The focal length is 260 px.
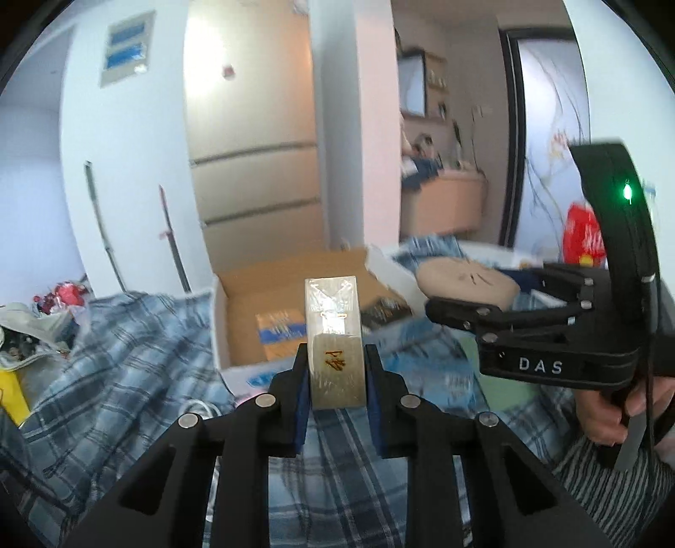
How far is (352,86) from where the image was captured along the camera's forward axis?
1015 mm

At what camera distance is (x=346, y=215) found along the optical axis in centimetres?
146.5

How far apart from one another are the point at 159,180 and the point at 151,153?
17.5 cm

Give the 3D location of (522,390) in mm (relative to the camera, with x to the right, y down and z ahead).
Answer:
(179, 103, 189)

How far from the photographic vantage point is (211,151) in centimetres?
79.7

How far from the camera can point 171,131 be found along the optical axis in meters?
1.021

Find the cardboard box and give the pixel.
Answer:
(220,321)

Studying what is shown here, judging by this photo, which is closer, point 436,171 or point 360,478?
point 360,478

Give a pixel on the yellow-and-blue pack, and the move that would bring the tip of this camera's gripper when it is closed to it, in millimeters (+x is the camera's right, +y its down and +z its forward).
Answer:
(281, 328), offset (-59, 11, 137)

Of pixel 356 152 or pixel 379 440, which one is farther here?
pixel 356 152

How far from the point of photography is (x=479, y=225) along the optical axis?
5.737ft

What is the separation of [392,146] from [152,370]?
1.349 metres

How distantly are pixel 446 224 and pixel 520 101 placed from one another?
1.202 meters

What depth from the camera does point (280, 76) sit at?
75.9 cm

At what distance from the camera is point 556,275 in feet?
0.448

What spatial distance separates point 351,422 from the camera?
7.63 inches

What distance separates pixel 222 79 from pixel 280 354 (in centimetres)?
102.0

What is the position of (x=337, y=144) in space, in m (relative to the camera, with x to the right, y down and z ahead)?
(0.001, -0.795, 1.319)
